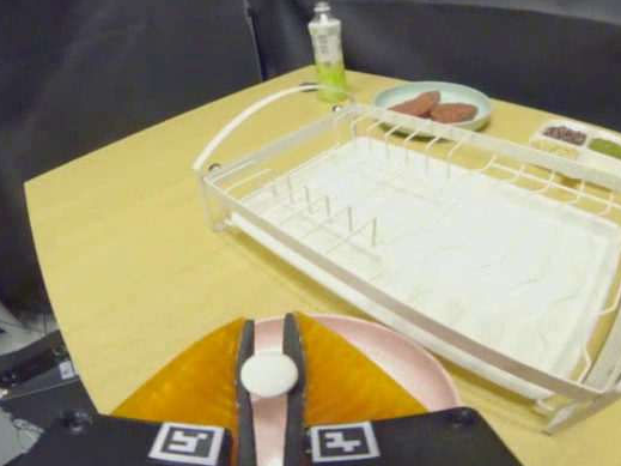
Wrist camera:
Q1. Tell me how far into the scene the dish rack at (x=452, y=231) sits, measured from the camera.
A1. about 36.2 centimetres

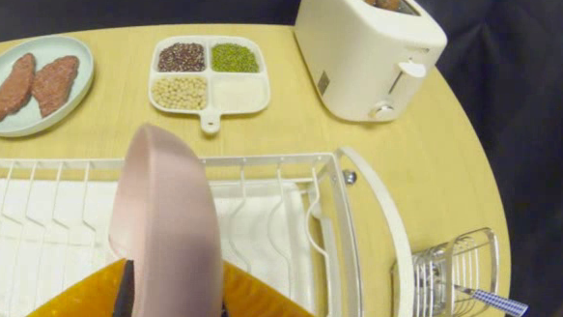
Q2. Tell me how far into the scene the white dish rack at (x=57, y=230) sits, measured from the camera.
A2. about 24.9 centimetres

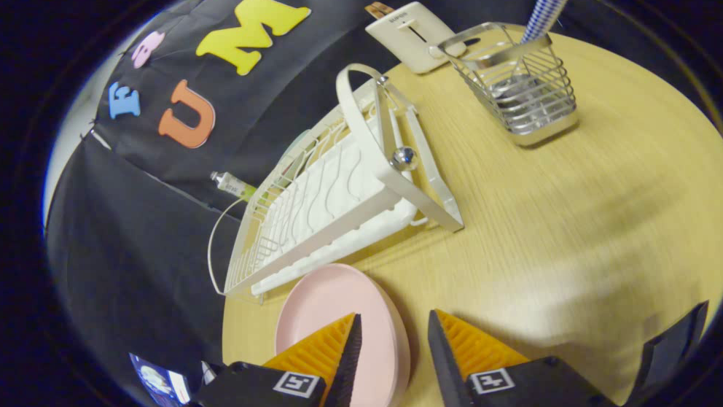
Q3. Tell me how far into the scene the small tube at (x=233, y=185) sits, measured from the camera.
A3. about 65.3 centimetres

